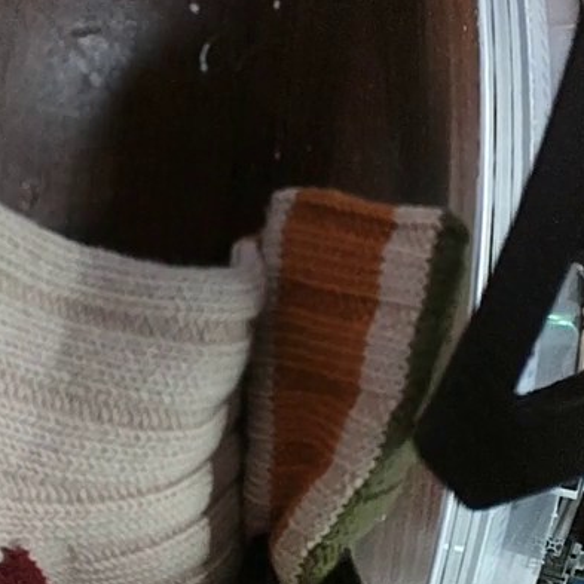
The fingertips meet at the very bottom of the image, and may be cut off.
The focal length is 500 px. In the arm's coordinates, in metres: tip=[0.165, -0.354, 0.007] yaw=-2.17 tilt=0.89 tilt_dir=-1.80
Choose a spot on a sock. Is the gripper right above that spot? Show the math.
Sock: pixel (363, 275)
Spot straight below the gripper: (267, 540)
Error right in the picture ≈ -0.005 m (as if seen from straight overhead; perspective puts the point's pixel right of the landing spot)
Error up in the picture ≈ 0.058 m
Picture right, in the arm's axes = (cos(yaw), sin(yaw)) = (cos(-2.17), sin(-2.17)) = (-0.564, -0.826)
Picture up, in the arm's axes = (-sin(yaw), cos(yaw)) = (0.826, -0.564)
Move = error right * picture right + error up * picture up = -0.005 * (-0.564, -0.826) + 0.058 * (0.826, -0.564) = (0.051, -0.029) m
Goal = tip + move = (0.165, -0.354) + (0.051, -0.029) = (0.216, -0.383) m
Distance to move = sqrt(0.051^2 + (-0.029)^2) = 0.059 m
Lined up (within 0.02 m)? 0.059 >= 0.02, so no
